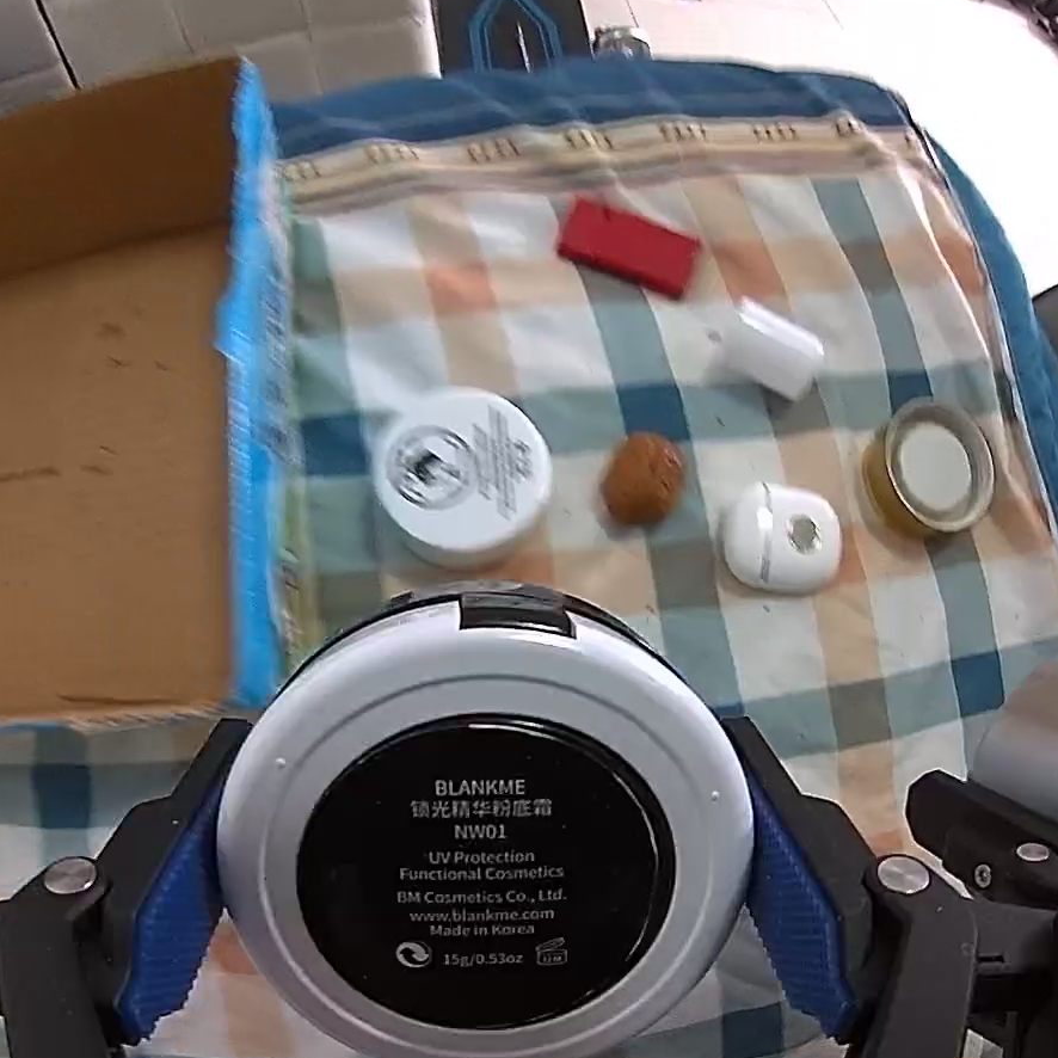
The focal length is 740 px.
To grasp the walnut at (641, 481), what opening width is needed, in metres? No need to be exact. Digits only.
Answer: 0.03
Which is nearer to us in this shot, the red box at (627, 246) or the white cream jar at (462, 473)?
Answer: white cream jar
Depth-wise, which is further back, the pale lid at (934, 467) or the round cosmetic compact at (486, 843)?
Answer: pale lid
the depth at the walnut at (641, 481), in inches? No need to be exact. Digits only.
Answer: 12
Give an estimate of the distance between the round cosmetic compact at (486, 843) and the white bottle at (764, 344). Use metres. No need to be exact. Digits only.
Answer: 0.29
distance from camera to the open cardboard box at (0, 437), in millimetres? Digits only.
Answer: 320
